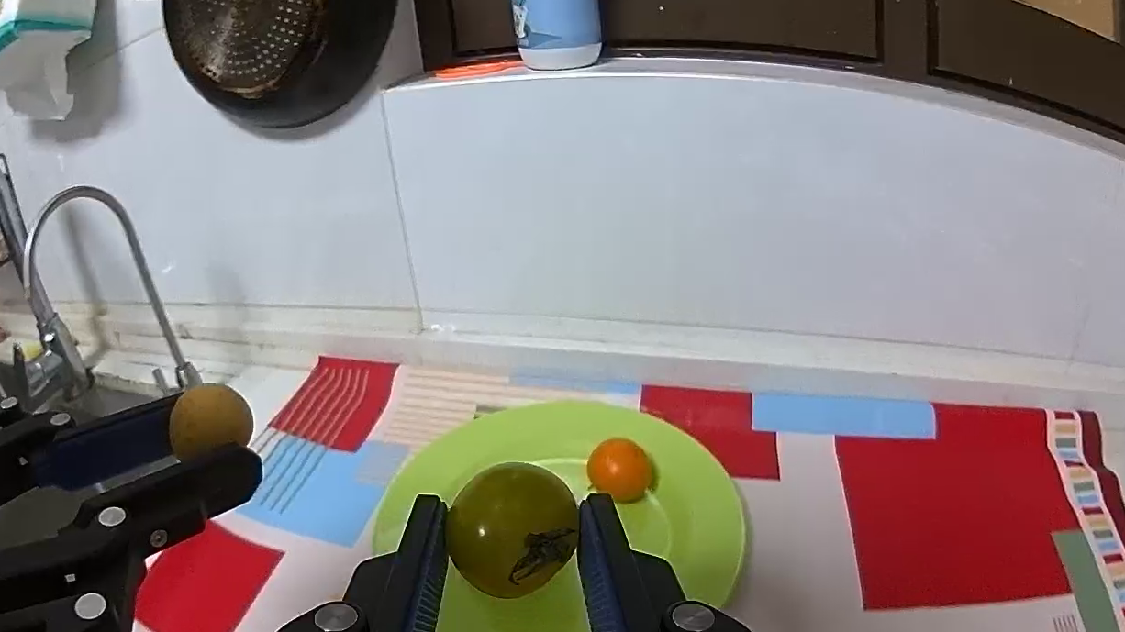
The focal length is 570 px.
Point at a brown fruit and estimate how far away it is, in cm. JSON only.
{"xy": [211, 418], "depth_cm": 14.7}
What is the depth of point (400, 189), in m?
0.41
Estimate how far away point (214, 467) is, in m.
0.13
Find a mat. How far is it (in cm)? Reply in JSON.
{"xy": [954, 526], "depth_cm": 27.7}
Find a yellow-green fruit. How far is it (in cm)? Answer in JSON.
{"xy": [511, 540], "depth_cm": 10.8}
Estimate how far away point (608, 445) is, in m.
0.34
